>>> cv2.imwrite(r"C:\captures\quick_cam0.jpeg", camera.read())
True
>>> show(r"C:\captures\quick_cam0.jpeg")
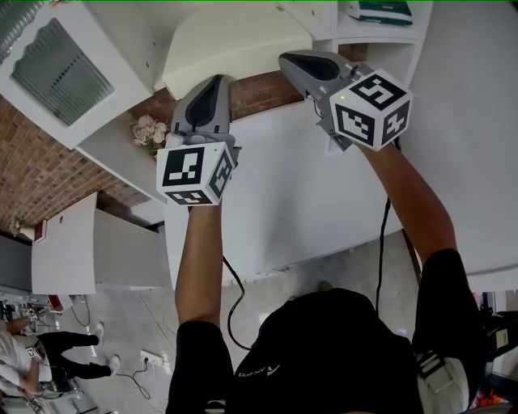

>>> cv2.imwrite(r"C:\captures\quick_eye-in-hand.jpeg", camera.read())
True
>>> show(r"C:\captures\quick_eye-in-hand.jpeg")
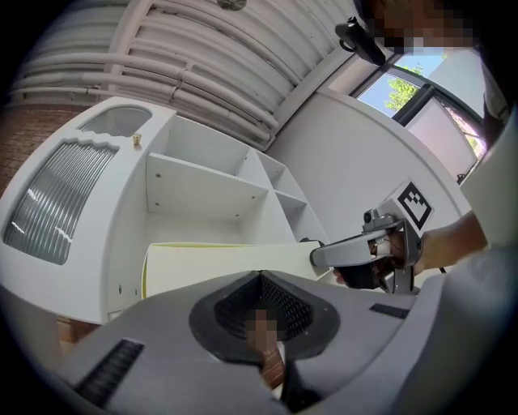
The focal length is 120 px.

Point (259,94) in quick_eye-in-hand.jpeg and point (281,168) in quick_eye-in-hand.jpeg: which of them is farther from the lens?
point (259,94) in quick_eye-in-hand.jpeg
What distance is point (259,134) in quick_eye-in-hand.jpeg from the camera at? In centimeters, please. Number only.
120.0
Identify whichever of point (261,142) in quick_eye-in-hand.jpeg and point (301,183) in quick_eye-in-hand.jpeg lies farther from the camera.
point (261,142) in quick_eye-in-hand.jpeg
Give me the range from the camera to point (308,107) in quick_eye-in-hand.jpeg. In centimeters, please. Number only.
114.6
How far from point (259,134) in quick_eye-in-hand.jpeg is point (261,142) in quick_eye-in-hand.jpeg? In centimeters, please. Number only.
13.2
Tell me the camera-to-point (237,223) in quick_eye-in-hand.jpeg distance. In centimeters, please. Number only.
59.4
